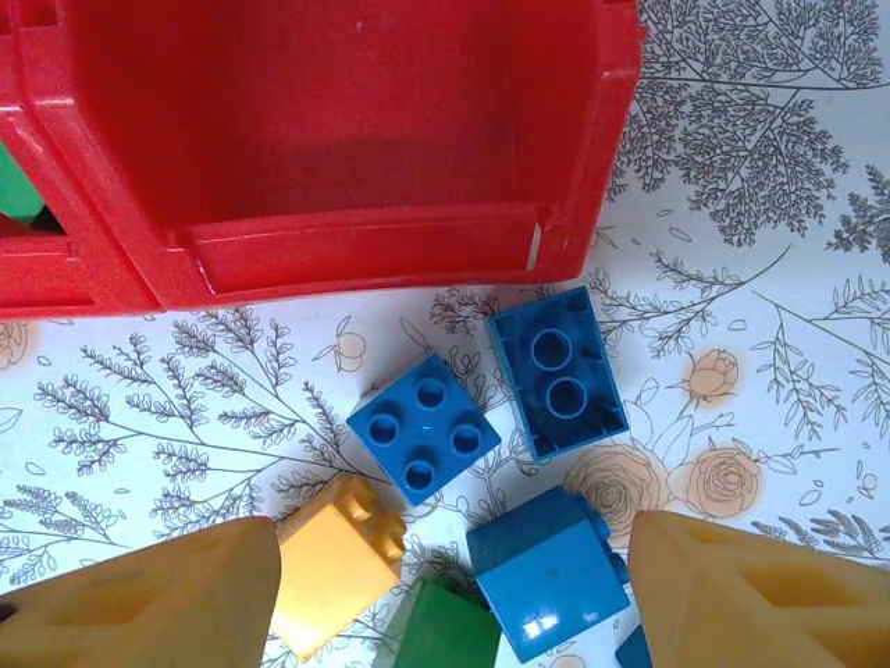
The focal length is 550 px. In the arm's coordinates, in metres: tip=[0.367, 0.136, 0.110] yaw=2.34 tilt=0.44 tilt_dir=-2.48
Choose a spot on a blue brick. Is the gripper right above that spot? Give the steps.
Blue brick: at (422, 425)
Spot straight below the gripper: (443, 460)
Gap right in the picture: about -0.006 m
Gap up in the picture: about 0.010 m
Picture right, in the arm's axes = (cos(yaw), sin(yaw)) = (cos(2.34), sin(2.34)) = (-0.696, 0.718)
Picture up, in the arm's axes = (-sin(yaw), cos(yaw)) = (-0.718, -0.696)
Move = gap right * picture right + gap up * picture up = -0.006 * (-0.696, 0.718) + 0.010 * (-0.718, -0.696) = (-0.003, -0.011) m
Target = tip + move = (0.367, 0.136) + (-0.003, -0.011) = (0.364, 0.125) m
Length of the move = sqrt((-0.003)^2 + (-0.011)^2) = 0.011 m
Lined up (within 0.02 m)? 0.011 < 0.02, so yes
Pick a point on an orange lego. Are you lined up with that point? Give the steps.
Orange lego: at (341, 546)
Spot straight below the gripper: (443, 460)
Gap right in the picture: about -0.030 m
Gap up in the picture: about -0.027 m
Picture right, in the arm's axes = (cos(yaw), sin(yaw)) = (cos(2.34), sin(2.34)) = (-0.696, 0.718)
Picture up, in the arm's axes = (-sin(yaw), cos(yaw)) = (-0.718, -0.696)
Move = gap right * picture right + gap up * picture up = -0.030 * (-0.696, 0.718) + (-0.027) * (-0.718, -0.696) = (0.040, -0.003) m
Target = tip + move = (0.367, 0.136) + (0.040, -0.003) = (0.407, 0.133) m
Length of the move = sqrt(0.040^2 + (-0.003)^2) = 0.040 m
Lined up (within 0.02 m)? 0.040 >= 0.02, so no
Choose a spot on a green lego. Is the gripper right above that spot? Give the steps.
Green lego: at (440, 629)
Spot straight below the gripper: (443, 460)
Gap right in the picture: about -0.002 m
Gap up in the picture: about -0.059 m
Picture right, in the arm's axes = (cos(yaw), sin(yaw)) = (cos(2.34), sin(2.34)) = (-0.696, 0.718)
Picture up, in the arm's axes = (-sin(yaw), cos(yaw)) = (-0.718, -0.696)
Move = gap right * picture right + gap up * picture up = -0.002 * (-0.696, 0.718) + (-0.059) * (-0.718, -0.696) = (0.044, 0.040) m
Target = tip + move = (0.367, 0.136) + (0.044, 0.040) = (0.411, 0.176) m
Length of the move = sqrt(0.044^2 + 0.040^2) = 0.059 m
Lined up (within 0.02 m)? 0.059 >= 0.02, so no
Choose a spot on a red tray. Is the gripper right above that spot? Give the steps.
Red tray: at (267, 149)
Spot straight below the gripper: (443, 460)
Gap right in the picture: about -0.055 m
Gap up in the picture: about 0.097 m
Picture right, in the arm's axes = (cos(yaw), sin(yaw)) = (cos(2.34), sin(2.34)) = (-0.696, 0.718)
Picture up, in the arm's axes = (-sin(yaw), cos(yaw)) = (-0.718, -0.696)
Move = gap right * picture right + gap up * picture up = -0.055 * (-0.696, 0.718) + 0.097 * (-0.718, -0.696) = (-0.031, -0.107) m
Target = tip + move = (0.367, 0.136) + (-0.031, -0.107) = (0.336, 0.029) m
Length of the move = sqrt((-0.031)^2 + (-0.107)^2) = 0.111 m
Lined up (within 0.02 m)? 0.111 >= 0.02, so no
